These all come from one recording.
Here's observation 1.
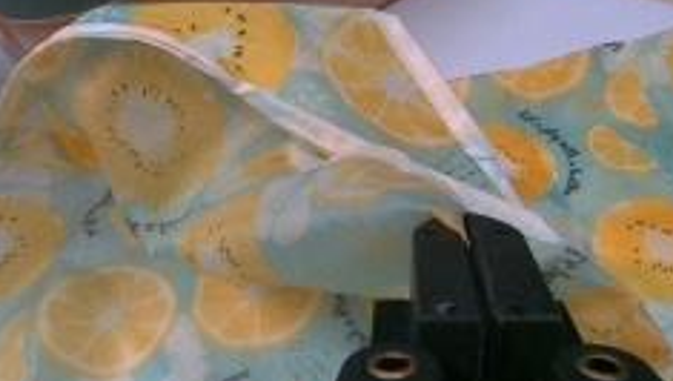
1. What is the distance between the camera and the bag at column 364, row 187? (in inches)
6.0 inches
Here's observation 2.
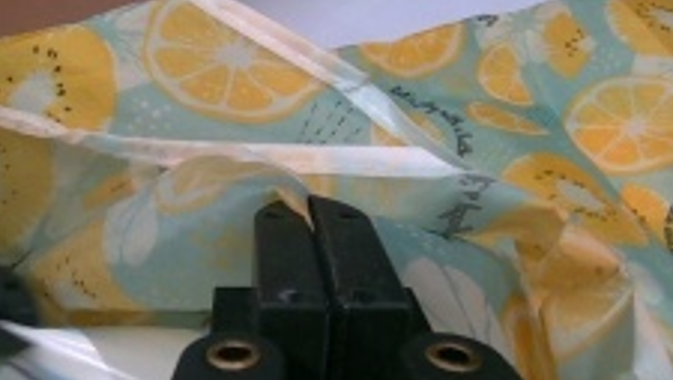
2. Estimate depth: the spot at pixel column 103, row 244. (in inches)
5.9 inches
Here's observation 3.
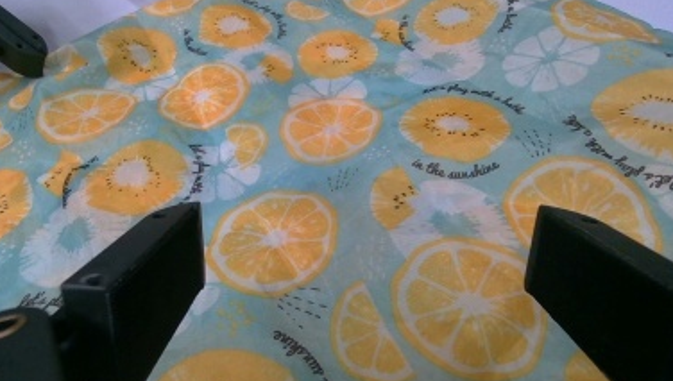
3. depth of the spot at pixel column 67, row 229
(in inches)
6.6 inches
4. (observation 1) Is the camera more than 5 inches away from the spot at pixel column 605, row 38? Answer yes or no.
yes
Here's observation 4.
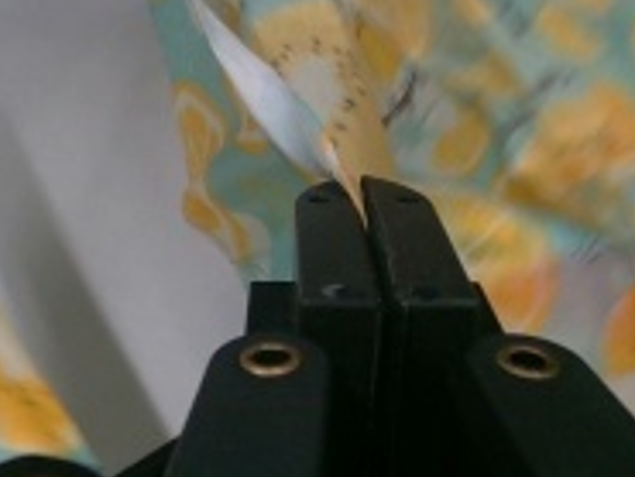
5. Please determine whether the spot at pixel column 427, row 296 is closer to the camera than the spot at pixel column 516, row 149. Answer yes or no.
yes
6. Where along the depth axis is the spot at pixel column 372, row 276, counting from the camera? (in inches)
3.2 inches
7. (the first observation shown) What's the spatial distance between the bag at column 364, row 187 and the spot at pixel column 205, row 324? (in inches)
3.9 inches
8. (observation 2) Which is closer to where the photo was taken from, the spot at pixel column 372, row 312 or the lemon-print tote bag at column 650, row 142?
the spot at pixel column 372, row 312
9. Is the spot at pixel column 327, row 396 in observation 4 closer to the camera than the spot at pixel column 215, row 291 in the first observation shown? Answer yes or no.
yes
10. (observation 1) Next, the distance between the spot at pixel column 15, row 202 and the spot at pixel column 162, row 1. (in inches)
4.1 inches
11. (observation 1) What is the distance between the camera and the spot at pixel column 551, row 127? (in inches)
10.4 inches
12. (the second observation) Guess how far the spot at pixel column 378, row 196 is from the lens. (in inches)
5.7 inches
